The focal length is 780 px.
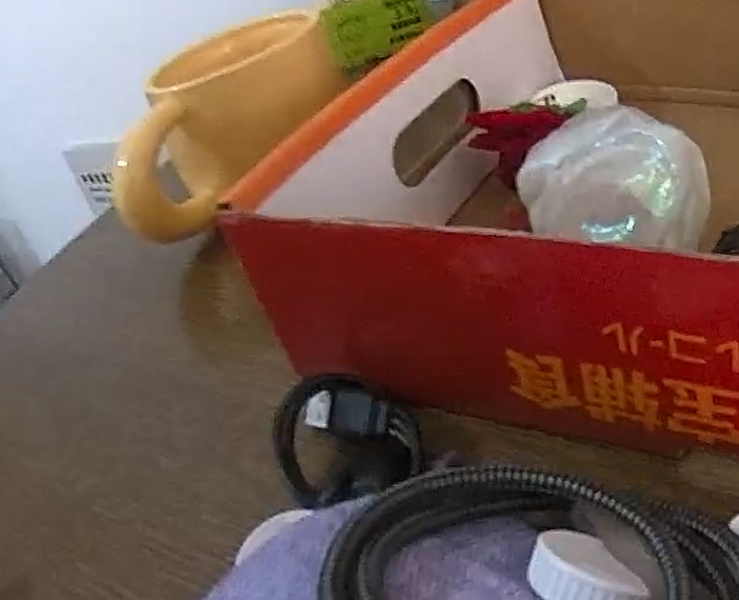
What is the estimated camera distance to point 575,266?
0.544 feet

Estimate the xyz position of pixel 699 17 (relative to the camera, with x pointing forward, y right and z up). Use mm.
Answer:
(328, 146, 138)

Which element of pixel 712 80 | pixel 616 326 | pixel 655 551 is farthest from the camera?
pixel 712 80

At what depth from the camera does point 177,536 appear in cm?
23.4

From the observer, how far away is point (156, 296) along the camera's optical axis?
0.364 meters

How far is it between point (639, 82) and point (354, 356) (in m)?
0.226

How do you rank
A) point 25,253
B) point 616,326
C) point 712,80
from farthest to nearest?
point 25,253
point 712,80
point 616,326

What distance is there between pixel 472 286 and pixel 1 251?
1.788 m

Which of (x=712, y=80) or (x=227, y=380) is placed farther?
(x=712, y=80)

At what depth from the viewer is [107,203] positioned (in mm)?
1270

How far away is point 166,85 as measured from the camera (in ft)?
1.310

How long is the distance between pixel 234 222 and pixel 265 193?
2.0 centimetres

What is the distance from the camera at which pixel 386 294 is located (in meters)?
0.209

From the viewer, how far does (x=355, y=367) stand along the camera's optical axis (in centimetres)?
24.3

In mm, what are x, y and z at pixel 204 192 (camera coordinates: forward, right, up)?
(386, -83, 55)

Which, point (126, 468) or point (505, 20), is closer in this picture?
point (126, 468)

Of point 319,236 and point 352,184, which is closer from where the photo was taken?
point 319,236

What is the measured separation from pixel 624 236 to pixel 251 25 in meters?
0.282

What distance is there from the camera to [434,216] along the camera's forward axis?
31.3 cm

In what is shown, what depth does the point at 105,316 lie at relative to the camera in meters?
0.369

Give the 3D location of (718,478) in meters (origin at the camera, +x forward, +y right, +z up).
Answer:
(0.181, 0.088, -0.044)

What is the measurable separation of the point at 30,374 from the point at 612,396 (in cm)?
28.0

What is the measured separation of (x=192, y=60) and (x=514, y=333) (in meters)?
0.299
